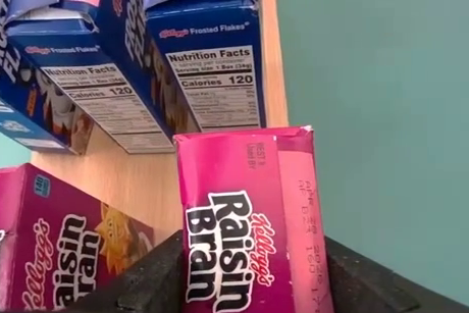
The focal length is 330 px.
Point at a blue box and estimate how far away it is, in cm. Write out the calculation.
Pixel: (206, 70)
Edges: (168, 67), (261, 61)
Size in the image = √((261 − 168)² + (67 − 61)²) = 93 px
Physical size ≈ 4.1 cm
Distance from the camera = focal length × physical size ÷ size in the image = 330 × 4.1 ÷ 93 = 14.5 cm
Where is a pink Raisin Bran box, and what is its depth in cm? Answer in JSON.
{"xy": [252, 254], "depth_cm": 8.6}
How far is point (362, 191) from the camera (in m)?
0.25
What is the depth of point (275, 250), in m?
0.09
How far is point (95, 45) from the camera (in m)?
0.13
